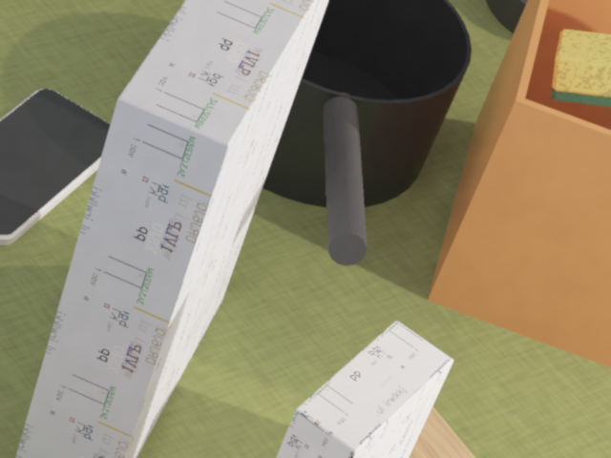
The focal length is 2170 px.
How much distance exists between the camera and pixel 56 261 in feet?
4.34

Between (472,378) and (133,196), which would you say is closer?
(133,196)

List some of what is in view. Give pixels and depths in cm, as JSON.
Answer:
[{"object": "pot", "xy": [384, 131], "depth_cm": 139.1}]

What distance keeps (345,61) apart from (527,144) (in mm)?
277

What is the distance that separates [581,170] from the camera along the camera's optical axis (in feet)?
4.27

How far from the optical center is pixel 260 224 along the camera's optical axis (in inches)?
55.13

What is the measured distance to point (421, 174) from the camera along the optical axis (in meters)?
1.49

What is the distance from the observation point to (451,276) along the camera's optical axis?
1.38 metres

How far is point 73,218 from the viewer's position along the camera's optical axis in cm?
135.5

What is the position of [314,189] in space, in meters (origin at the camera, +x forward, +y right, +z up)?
(1.419, 0.006, 0.026)

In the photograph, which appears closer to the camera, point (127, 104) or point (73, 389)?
point (127, 104)

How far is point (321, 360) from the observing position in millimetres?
1324

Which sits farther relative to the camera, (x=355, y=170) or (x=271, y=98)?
(x=355, y=170)

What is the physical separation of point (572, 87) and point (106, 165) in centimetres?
41.0

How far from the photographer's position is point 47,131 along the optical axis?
4.582 ft

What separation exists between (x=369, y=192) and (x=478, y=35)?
0.24m

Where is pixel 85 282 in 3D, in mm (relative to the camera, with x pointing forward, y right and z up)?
(1090, -111, -27)

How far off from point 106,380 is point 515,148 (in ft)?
1.04
